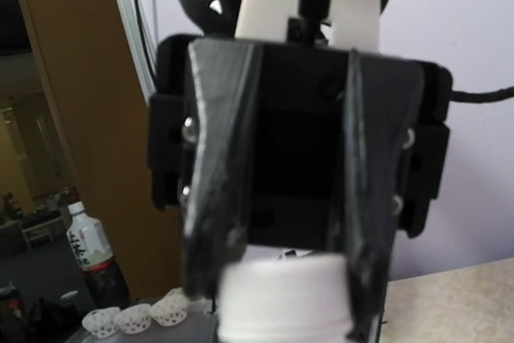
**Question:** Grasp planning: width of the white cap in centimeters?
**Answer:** 1.3

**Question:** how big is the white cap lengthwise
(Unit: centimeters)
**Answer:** 2.3

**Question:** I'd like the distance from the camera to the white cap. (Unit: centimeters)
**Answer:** 8.2

